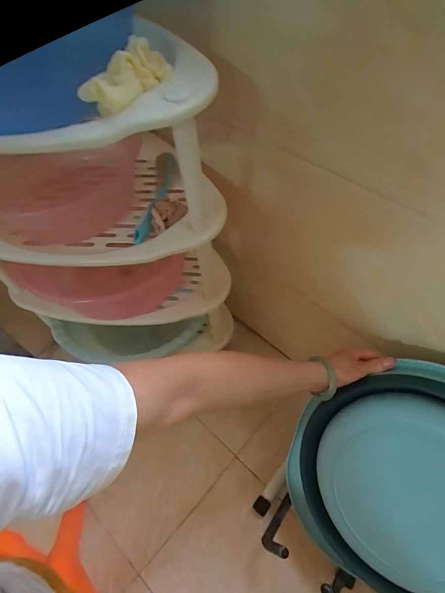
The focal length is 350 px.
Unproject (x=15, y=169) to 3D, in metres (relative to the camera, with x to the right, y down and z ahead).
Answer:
(-0.357, -0.219, 0.596)

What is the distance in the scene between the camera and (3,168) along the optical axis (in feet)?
1.96

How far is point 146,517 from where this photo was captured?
2.449ft

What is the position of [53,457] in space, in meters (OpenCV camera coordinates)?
(-0.104, 0.099, 0.213)

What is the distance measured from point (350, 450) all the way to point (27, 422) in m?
0.48

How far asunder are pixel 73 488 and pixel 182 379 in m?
0.15

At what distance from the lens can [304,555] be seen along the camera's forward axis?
685 millimetres

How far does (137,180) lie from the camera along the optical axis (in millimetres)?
633

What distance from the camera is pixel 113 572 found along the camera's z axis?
0.70m

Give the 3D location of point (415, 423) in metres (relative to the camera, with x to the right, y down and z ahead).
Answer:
(0.272, 0.179, 0.488)

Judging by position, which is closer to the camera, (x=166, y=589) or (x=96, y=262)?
(x=96, y=262)

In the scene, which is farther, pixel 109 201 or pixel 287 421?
pixel 287 421

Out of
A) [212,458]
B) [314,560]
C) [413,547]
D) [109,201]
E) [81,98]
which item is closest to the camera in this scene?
[81,98]

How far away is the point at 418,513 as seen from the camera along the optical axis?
475mm

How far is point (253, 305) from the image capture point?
2.954 ft

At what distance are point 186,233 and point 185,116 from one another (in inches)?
7.46

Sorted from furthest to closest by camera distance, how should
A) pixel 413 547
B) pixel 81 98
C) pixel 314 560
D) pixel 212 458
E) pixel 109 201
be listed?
pixel 212 458
pixel 314 560
pixel 109 201
pixel 413 547
pixel 81 98

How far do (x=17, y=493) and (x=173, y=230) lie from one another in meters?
0.40

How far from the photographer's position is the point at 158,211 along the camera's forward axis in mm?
532

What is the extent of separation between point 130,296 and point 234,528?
54.6 centimetres

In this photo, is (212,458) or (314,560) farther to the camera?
(212,458)

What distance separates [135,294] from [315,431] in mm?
387

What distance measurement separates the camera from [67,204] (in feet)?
2.04
